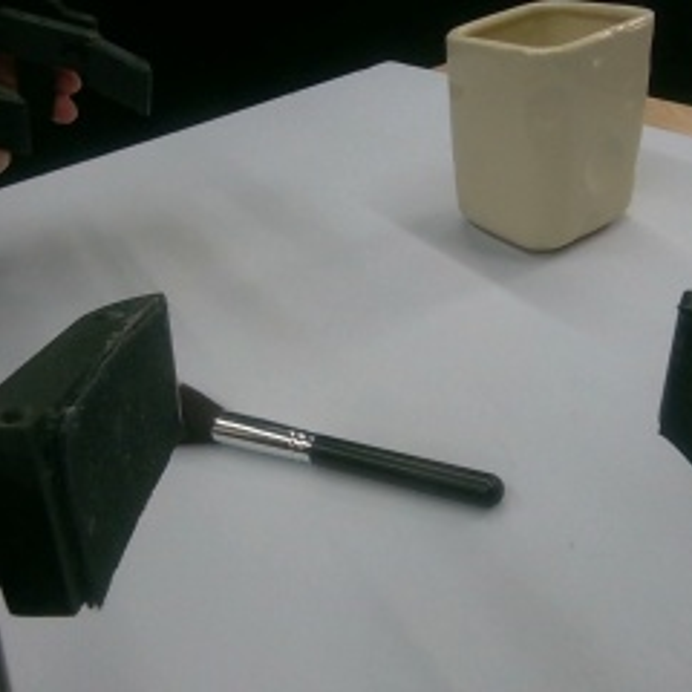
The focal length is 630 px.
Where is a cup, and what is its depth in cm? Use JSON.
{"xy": [546, 61], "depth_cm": 27.7}
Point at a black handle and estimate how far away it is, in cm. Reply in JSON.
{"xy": [459, 482], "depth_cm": 22.2}
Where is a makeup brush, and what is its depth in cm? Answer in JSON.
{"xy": [232, 428], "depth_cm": 25.8}
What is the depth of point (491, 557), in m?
0.21
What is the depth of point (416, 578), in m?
0.20
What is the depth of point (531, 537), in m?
0.21
